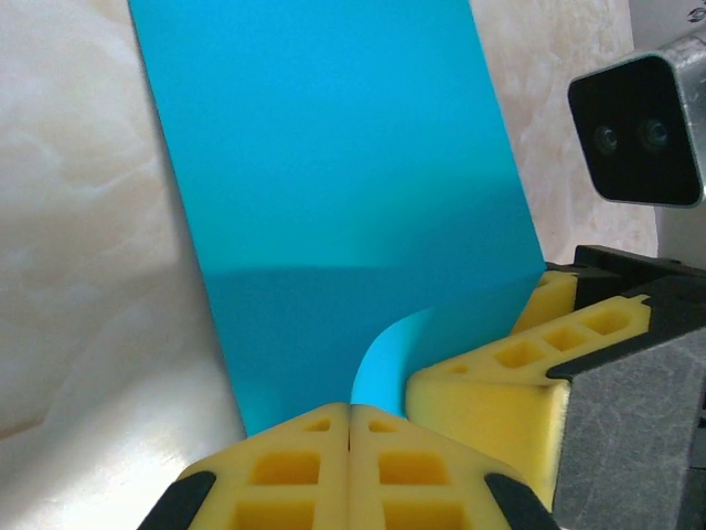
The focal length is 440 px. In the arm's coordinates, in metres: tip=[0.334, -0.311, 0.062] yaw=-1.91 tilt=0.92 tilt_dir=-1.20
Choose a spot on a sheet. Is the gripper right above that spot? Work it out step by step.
Sheet: pixel (331, 166)
Spot straight below the gripper: (259, 402)
Error right in the picture ≈ 0.012 m
Error up in the picture ≈ 0.065 m
Picture right, in the arm's axes = (cos(yaw), sin(yaw)) = (cos(-1.91), sin(-1.91)) = (-0.333, -0.943)
Picture up, in the arm's axes = (-sin(yaw), cos(yaw)) = (0.943, -0.333)
Move = error right · picture right + error up · picture up = 0.012 · (-0.333, -0.943) + 0.065 · (0.943, -0.333) = (0.057, -0.033) m
Goal = tip + move = (0.334, -0.311) + (0.057, -0.033) = (0.391, -0.344) m
Distance to move = √(0.057² + (-0.033)²) = 0.066 m
Lined up (within 0.02 m)? 0.066 ≥ 0.02, so no
